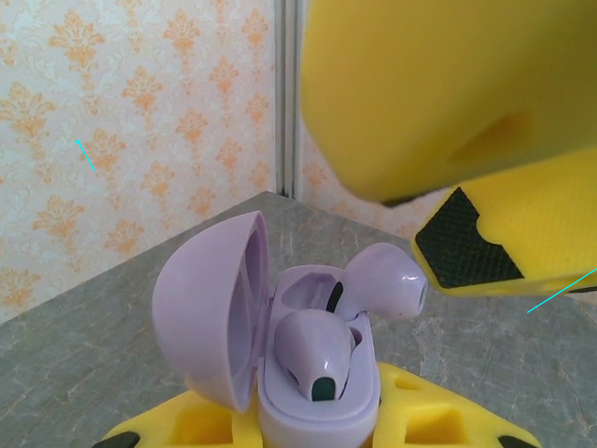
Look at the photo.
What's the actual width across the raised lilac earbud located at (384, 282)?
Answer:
0.6 inches
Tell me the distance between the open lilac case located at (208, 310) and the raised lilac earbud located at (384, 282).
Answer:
1.3 inches
